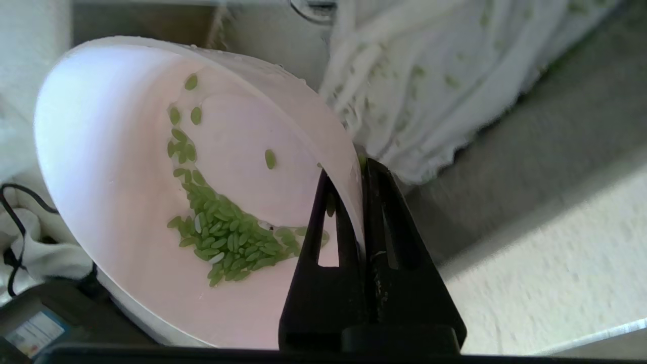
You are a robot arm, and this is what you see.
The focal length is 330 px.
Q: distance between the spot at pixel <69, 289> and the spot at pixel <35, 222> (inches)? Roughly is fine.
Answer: Close to 5 in.
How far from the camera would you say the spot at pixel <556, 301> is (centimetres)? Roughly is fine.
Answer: About 23 cm.
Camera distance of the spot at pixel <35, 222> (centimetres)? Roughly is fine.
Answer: Maybe 49 cm.
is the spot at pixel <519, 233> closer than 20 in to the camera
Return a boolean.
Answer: true
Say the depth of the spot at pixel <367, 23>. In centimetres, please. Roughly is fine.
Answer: 37 cm.
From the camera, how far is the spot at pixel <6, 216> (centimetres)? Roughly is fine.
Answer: It's roughly 49 cm from the lens.
